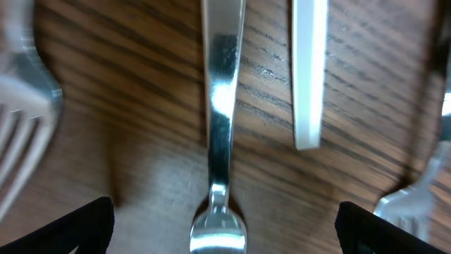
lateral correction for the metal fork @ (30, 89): left
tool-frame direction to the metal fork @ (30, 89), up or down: up
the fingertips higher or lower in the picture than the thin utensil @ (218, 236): higher
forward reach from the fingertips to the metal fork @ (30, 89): 8 millimetres
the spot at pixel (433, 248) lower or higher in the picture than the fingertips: lower
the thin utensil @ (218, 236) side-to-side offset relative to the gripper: left: 2 millimetres
